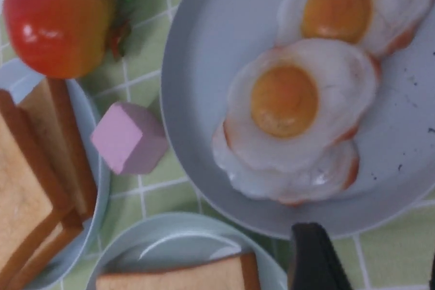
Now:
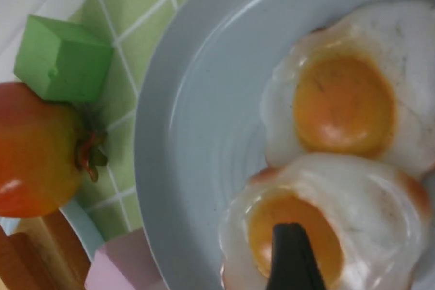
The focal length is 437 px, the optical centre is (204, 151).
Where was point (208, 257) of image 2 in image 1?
[202, 128]
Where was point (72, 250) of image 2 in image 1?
[70, 126]
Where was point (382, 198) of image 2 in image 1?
[353, 66]
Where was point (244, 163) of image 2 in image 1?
[251, 54]
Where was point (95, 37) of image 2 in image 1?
out of view
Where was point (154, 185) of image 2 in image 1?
[172, 65]
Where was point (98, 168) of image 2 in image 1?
[114, 61]
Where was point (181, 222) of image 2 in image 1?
[186, 99]
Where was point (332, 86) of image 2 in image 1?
out of view
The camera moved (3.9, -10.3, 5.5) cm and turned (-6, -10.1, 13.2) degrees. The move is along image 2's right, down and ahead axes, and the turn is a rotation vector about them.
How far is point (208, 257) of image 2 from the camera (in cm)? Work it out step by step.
Same point in image 1: (202, 128)
Lens distortion: small
With the camera's turn undone = (202, 128) rotated by (6, 10.1, -13.2) degrees = (269, 73)
Disparity in y = 73 − 257 = -184 px
Pixels from centre = 73 − 151 = -78 px
Depth = (focal length × move down − pixels from centre × move ahead) / disparity = (437 × (-10.3) − (-78) × 5.5) / (-184) = (-4501.1 − (-429)) / (-184) = -4072.1 / (-184) = 22.1 cm
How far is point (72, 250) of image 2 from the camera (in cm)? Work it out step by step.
Same point in image 1: (70, 126)
Lens distortion: small
With the camera's turn undone = (70, 126) rotated by (6, 10.1, -13.2) degrees = (142, 104)
Disparity in y = 104 − 250 = -146 px
Pixels from centre = 104 − 151 = -47 px
Depth = (focal length × move down − pixels from centre × move ahead) / disparity = (437 × (-10.3) − (-47) × 5.5) / (-146) = (-4501.1 − (-258.5)) / (-146) = -4242.6 / (-146) = 29.1 cm
